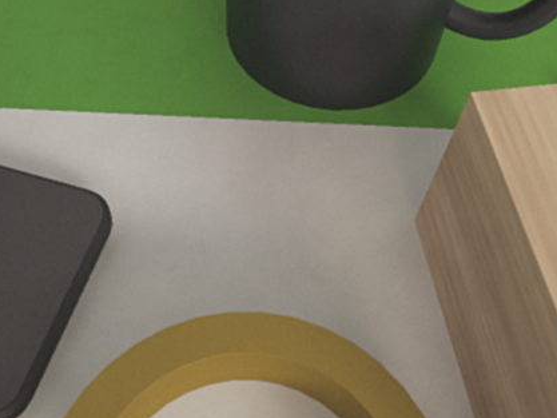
<question>Tell me the distance from the viewpoint to pixel x=66, y=207.
a) 35cm
b) 94cm
c) 22cm
d) 58cm</question>
<answer>c) 22cm</answer>
<question>How much distance separates the camera from pixel x=274, y=139?
a) 25cm
b) 46cm</question>
<answer>a) 25cm</answer>
<question>Guess how far pixel x=103, y=330 is from the lens.
a) 21cm
b) 10cm</question>
<answer>a) 21cm</answer>
<question>Judging by depth only, is pixel x=222, y=209 nearer to the viewer than pixel x=71, y=6?
a) No
b) Yes</question>
<answer>b) Yes</answer>
